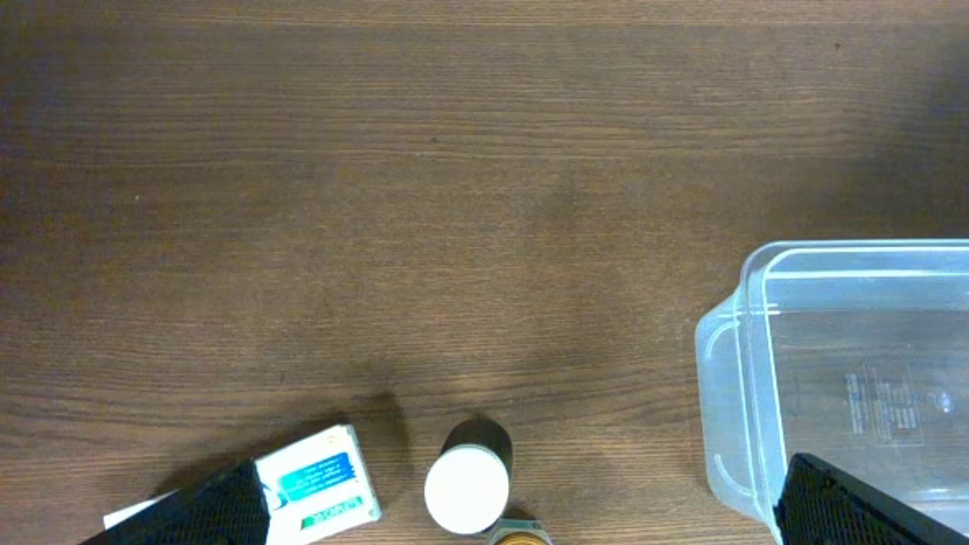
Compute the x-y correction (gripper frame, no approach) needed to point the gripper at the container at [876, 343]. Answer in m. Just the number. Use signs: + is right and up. (0.214, -0.096)
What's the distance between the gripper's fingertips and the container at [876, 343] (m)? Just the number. 0.314
